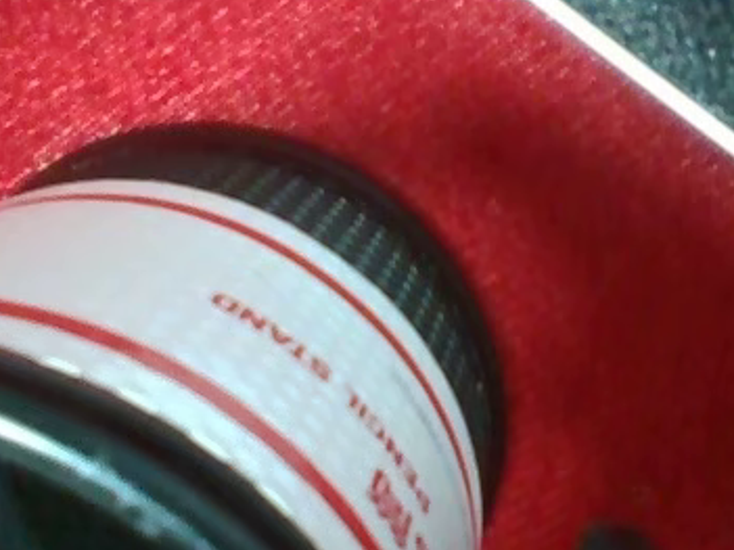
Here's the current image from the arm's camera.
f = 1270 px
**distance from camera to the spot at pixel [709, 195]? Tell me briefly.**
Somewhere near 16.2 cm.

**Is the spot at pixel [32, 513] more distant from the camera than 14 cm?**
yes

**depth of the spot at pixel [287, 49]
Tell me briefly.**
Estimated at 16.5 cm.

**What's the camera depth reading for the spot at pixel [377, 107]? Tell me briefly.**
Estimated at 16.5 cm.

